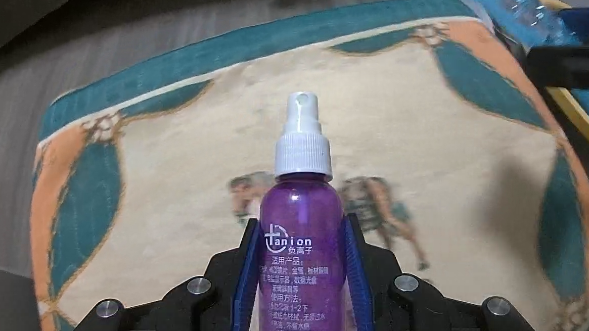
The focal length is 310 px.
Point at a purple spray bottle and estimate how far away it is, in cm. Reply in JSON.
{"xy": [302, 311], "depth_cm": 9.1}
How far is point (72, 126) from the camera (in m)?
0.237
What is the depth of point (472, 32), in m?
0.285
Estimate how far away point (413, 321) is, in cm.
6.3
